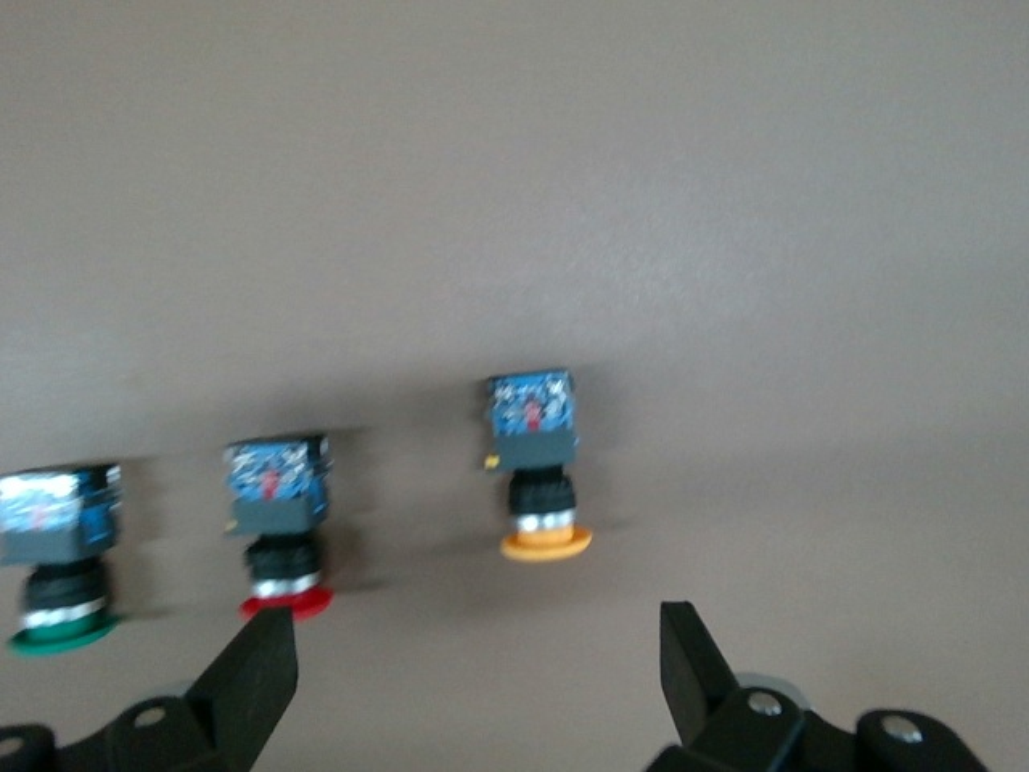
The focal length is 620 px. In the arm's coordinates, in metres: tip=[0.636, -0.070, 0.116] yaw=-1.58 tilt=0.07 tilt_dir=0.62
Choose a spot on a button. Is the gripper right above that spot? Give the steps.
Button: pixel (539, 464)
Where the gripper would land: (504, 501)
Gap right in the image ≈ 0.016 m
Gap up in the image ≈ 0.022 m
Image right, in the arm's axes = (cos(yaw), sin(yaw)) = (cos(-1.58), sin(-1.58)) = (-0.009, -1.000)
Image up, in the arm's axes = (-sin(yaw), cos(yaw)) = (1.000, -0.009)
Move = gap right × image right + gap up × image up = 0.016 × (-0.009, -1.000) + 0.022 × (1.000, -0.009) = (0.022, -0.016) m
Target = tip + move = (0.636, -0.070) + (0.022, -0.016) = (0.658, -0.086) m
Distance to move = √(0.022² + (-0.016)²) = 0.027 m
Lined up (within 0.02 m)? 0.027 ≥ 0.02, so no
